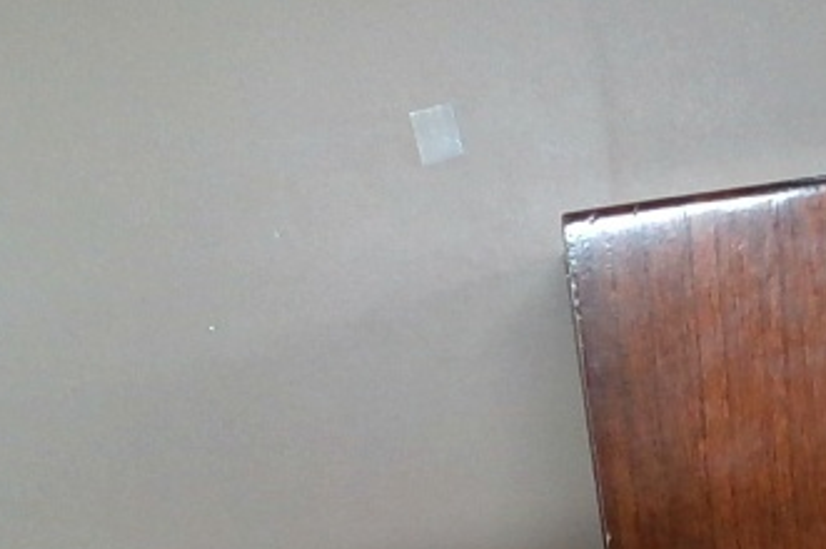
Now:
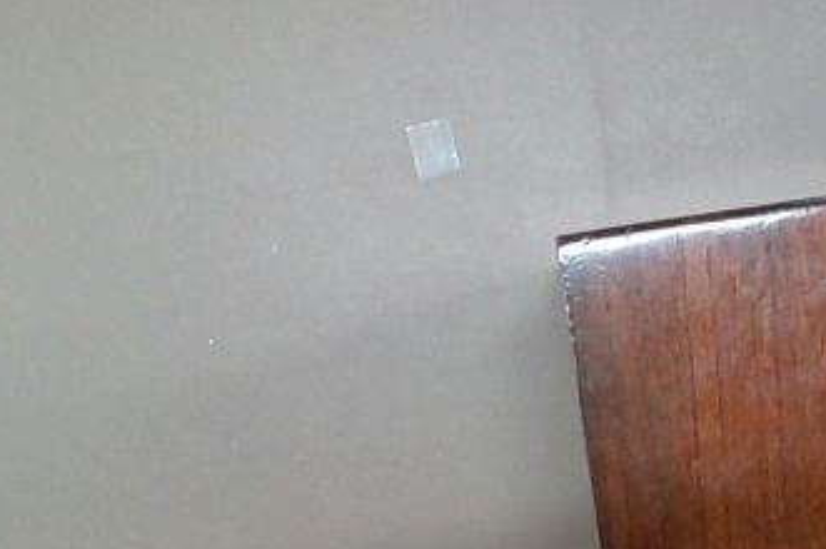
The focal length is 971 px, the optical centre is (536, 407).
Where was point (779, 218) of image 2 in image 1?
[788, 196]
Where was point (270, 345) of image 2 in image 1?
[272, 332]
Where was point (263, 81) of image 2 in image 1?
[266, 65]
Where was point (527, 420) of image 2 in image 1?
[531, 408]
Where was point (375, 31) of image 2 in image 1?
[379, 15]
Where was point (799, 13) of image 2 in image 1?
out of view
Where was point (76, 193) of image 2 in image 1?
[77, 178]
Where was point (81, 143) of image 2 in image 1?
[82, 128]
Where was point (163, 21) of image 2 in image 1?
[165, 5]
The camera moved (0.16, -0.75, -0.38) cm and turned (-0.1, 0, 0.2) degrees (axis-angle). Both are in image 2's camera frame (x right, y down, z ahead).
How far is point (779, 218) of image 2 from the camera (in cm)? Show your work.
Same point in image 1: (788, 196)
Lens distortion: small
Corrected for the turn = (788, 196) rotated by (0.1, 0, -0.2) degrees = (787, 193)
Parallax in y = 193 - 218 = -25 px
Pixels from centre = 193 - 407 = -214 px
Depth = (focal length · move down - pixels from centre · move ahead) / parallax = (971 · (-0.75) - (-214) · (-0.38)) / (-25) = (-728.25 - 81.32) / (-25) = -809.57 / (-25) = 32.4 cm
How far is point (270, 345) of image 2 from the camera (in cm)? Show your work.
Same point in image 1: (272, 332)
Lens distortion: small
Corrected for the turn = (272, 332) rotated by (0.1, 0, -0.2) degrees = (272, 331)
Parallax in y = 331 - 345 = -14 px
Pixels from centre = 331 - 407 = -76 px
Depth = (focal length · move down - pixels from centre · move ahead) / parallax = (971 · (-0.75) - (-76) · (-0.38)) / (-14) = (-728.25 - 28.88) / (-14) = -757.13 / (-14) = 54.1 cm
